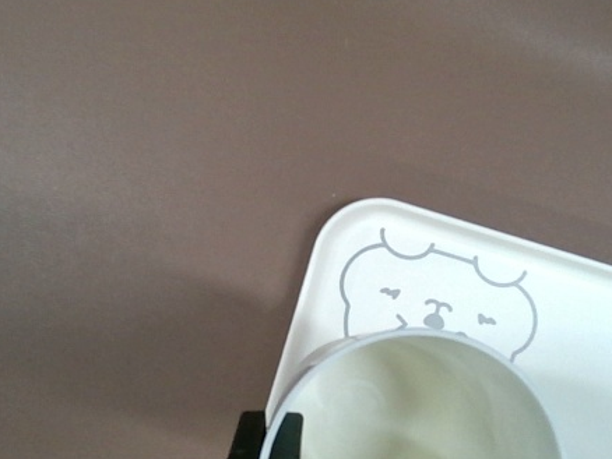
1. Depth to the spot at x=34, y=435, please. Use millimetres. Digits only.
266
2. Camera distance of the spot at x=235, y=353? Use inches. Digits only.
10.7
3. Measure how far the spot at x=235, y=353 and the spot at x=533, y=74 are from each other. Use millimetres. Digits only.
213
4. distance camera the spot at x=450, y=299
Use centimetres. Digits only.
27.4
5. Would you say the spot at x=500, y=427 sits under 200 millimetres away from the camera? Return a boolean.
true
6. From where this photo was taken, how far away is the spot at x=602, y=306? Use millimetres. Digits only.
276
